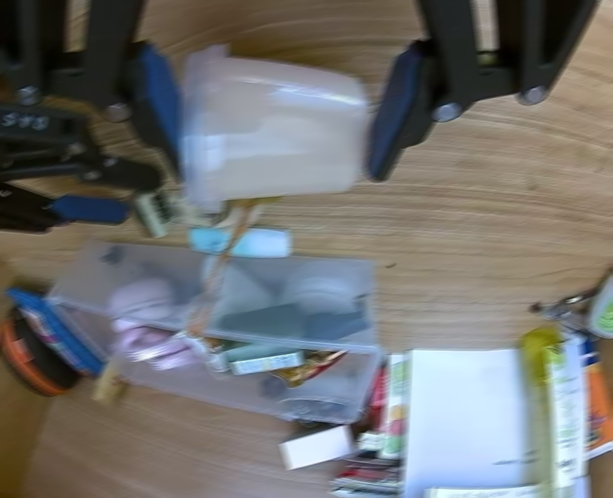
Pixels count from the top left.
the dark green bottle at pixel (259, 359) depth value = 18.6 centimeters
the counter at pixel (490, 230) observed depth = 18.8 centimeters
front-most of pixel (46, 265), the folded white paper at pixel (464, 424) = The folded white paper at pixel (464, 424)
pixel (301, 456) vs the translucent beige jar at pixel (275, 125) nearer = The translucent beige jar at pixel (275, 125)
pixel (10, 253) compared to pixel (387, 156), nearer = Pixel (387, 156)
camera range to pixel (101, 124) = 16.8 centimeters
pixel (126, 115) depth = 7.2 centimeters
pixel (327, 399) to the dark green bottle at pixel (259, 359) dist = 14.7 centimeters
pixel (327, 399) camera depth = 29.6 centimeters
